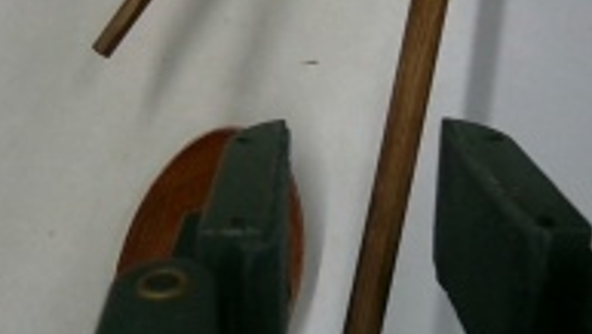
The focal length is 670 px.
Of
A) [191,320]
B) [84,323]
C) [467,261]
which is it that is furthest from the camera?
[84,323]

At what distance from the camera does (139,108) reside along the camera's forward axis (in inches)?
6.73

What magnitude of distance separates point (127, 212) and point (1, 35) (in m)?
0.059

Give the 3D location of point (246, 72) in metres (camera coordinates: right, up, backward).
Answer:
(-0.013, 0.025, -0.171)

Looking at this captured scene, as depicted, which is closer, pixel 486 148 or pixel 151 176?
pixel 486 148

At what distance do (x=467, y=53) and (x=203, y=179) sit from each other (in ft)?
0.248

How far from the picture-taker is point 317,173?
0.167 metres

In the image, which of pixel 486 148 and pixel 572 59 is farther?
pixel 572 59

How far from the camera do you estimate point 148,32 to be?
17.4 centimetres

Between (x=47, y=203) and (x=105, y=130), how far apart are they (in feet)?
0.076

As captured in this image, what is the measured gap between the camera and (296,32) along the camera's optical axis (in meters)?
0.172

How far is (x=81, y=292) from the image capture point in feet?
0.540

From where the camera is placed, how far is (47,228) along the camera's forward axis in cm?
16.7

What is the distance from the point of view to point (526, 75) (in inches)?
6.64

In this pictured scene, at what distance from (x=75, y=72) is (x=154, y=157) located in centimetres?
3.2

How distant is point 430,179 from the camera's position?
0.543 ft

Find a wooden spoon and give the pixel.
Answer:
[173,200]

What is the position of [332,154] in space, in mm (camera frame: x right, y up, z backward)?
(9, 3, -167)
